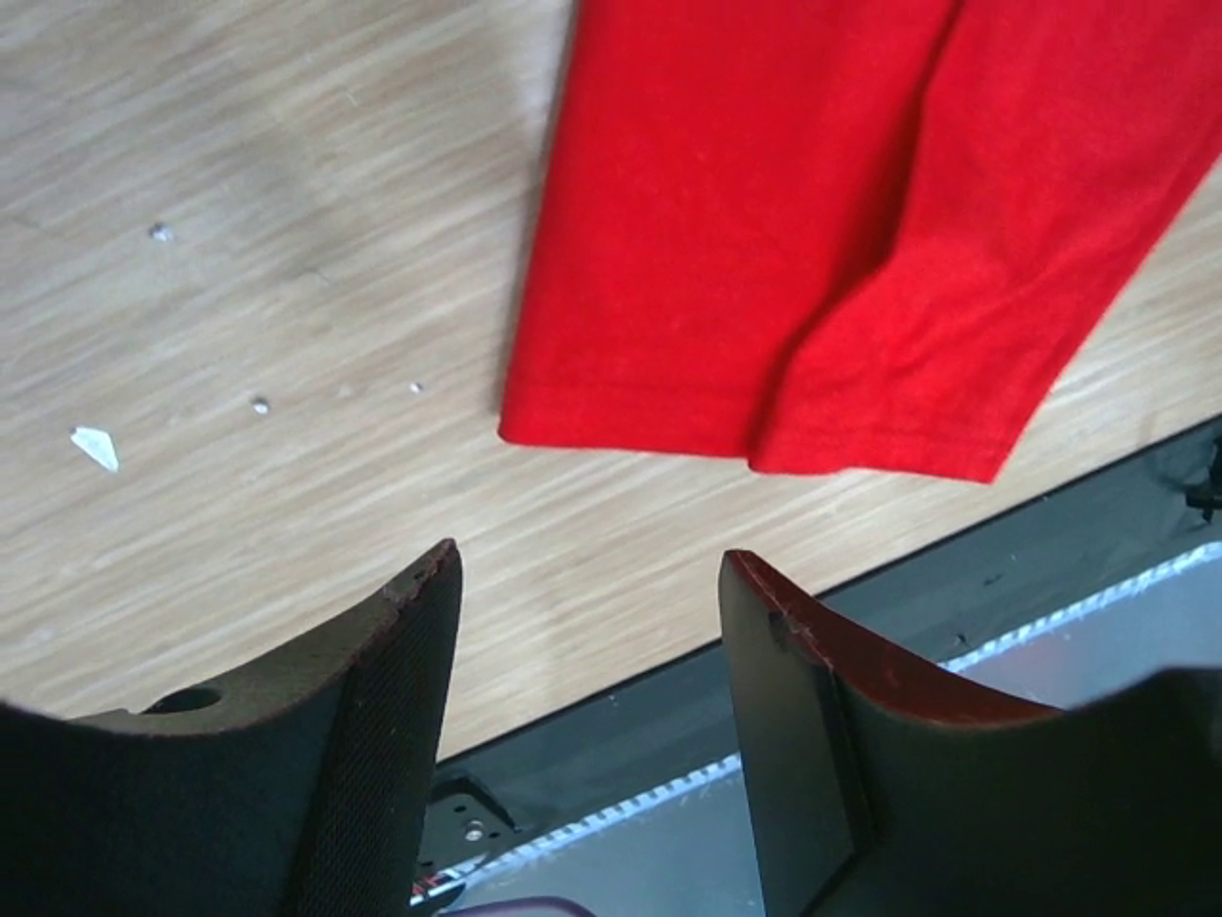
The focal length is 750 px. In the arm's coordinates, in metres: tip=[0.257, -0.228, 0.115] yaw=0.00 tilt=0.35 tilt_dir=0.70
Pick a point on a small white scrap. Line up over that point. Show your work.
Small white scrap: pixel (90, 440)
Where the gripper would land: (511, 330)
Error right in the image ≈ -0.122 m
Error up in the image ≈ -0.019 m
Image right, in the arm's axes = (cos(yaw), sin(yaw)) = (cos(0.00), sin(0.00)) = (1.000, 0.000)
Image up, in the arm's axes = (-sin(yaw), cos(yaw)) = (0.000, 1.000)
Move = error right × image right + error up × image up = -0.122 × (1.000, 0.000) + (-0.019) × (0.000, 1.000) = (-0.122, -0.019) m
New position = tip + move = (0.257, -0.228) + (-0.122, -0.019) = (0.135, -0.247) m
Length of the move = √((-0.122)² + (-0.019)²) = 0.123 m
Lined up already (within 0.02 m)? 0.123 ≥ 0.02, so no
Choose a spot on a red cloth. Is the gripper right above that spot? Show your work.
Red cloth: pixel (837, 230)
Where the gripper would land: (511, 330)
Error right in the image ≈ 0.103 m
Error up in the image ≈ 0.023 m
Image right, in the arm's axes = (cos(yaw), sin(yaw)) = (cos(0.00), sin(0.00)) = (1.000, 0.000)
Image up, in the arm's axes = (-sin(yaw), cos(yaw)) = (0.000, 1.000)
Move = error right × image right + error up × image up = 0.103 × (1.000, 0.000) + 0.023 × (0.000, 1.000) = (0.103, 0.023) m
New position = tip + move = (0.257, -0.228) + (0.103, 0.023) = (0.360, -0.205) m
Length of the move = √(0.103² + 0.023²) = 0.106 m
Lined up (within 0.02 m)? 0.106 ≥ 0.02, so no
